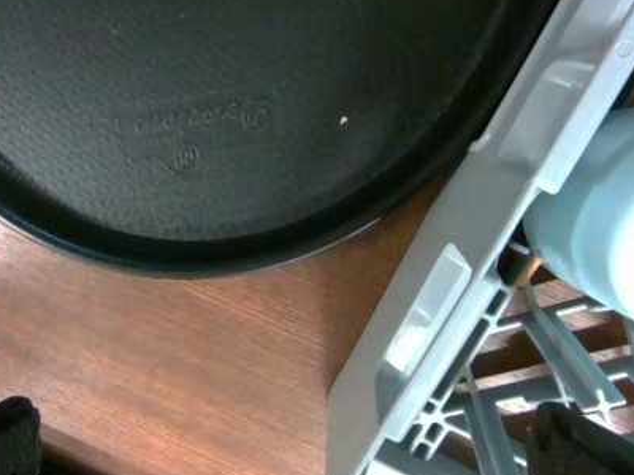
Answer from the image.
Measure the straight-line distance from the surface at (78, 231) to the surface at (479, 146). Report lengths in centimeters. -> About 21.3 cm
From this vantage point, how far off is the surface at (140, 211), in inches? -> About 10.9 in
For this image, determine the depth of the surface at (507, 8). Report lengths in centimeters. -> About 23.1 cm
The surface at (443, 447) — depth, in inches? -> About 11.0 in
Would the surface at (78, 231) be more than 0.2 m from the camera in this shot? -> Yep
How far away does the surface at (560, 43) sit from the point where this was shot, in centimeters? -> About 19.9 cm
